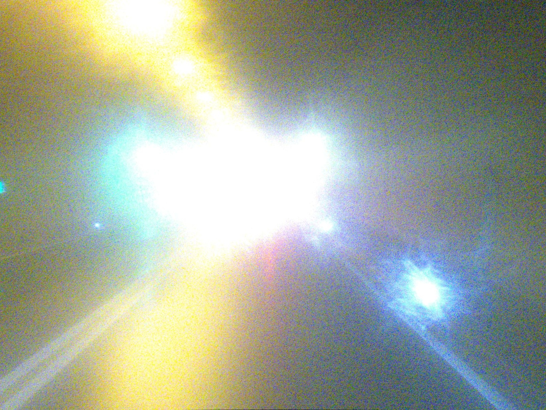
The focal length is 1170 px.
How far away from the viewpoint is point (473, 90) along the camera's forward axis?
18.9m

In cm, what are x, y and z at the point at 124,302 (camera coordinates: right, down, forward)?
(-200, 130, 1576)

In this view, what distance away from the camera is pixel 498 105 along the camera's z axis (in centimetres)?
1760

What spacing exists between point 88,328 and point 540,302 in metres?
5.27

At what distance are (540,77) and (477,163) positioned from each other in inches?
194

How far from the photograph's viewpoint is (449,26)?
19.3 meters

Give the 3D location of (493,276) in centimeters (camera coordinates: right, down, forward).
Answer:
(336, 108, 1783)

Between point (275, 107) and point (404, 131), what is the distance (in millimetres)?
21292

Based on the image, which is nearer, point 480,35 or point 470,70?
point 480,35

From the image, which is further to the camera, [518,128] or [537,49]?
[518,128]

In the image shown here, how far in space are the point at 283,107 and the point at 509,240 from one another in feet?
110

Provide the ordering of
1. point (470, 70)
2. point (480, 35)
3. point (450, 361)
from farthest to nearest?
point (470, 70), point (480, 35), point (450, 361)

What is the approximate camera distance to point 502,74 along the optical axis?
53.8 feet

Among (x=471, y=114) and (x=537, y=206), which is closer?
(x=537, y=206)

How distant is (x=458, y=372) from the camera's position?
10.3m

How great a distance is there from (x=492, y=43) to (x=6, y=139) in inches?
679

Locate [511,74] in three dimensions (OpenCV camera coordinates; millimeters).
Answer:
(3298, -1791, 16186)

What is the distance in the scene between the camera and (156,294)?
1728 cm

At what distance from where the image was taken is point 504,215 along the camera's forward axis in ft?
58.4

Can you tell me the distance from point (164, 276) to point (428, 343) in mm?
9060

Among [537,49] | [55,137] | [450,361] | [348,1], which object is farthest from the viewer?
[55,137]

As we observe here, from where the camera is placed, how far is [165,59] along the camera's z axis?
29.6 meters

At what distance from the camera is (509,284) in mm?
15681
